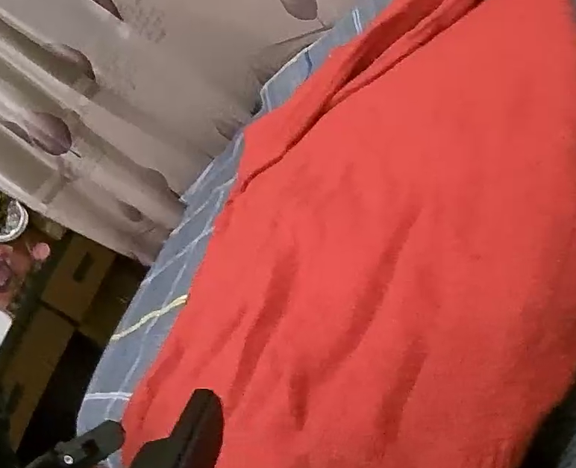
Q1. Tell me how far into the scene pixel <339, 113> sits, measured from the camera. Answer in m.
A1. 0.374m

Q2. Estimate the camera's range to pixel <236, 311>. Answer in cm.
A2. 28.2cm

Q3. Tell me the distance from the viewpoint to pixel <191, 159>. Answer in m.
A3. 0.971m

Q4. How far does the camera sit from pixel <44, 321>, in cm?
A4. 115.1cm

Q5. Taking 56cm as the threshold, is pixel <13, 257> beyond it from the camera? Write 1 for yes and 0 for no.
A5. 1

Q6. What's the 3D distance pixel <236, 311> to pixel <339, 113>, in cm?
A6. 19.0cm

